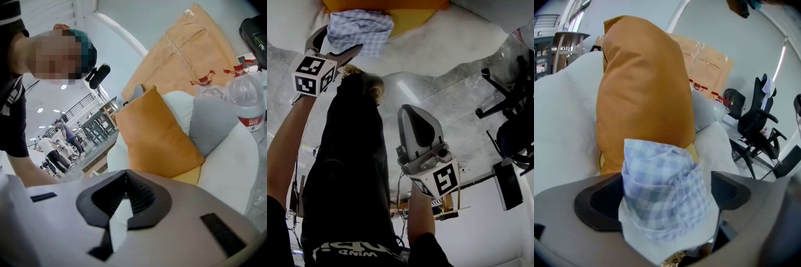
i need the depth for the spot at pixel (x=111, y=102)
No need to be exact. about 79 inches
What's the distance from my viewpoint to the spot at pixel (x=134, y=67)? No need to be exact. about 40 inches
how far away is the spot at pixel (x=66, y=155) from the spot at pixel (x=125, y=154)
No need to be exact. about 122 inches
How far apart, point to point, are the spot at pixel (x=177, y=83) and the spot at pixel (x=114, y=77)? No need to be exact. about 62 inches
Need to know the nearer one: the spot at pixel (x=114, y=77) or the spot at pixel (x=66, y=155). the spot at pixel (x=114, y=77)
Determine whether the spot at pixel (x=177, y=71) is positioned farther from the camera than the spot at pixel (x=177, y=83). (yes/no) no
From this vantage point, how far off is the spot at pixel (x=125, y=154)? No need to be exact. about 22 inches
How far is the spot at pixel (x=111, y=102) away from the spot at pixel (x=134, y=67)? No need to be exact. about 47 inches
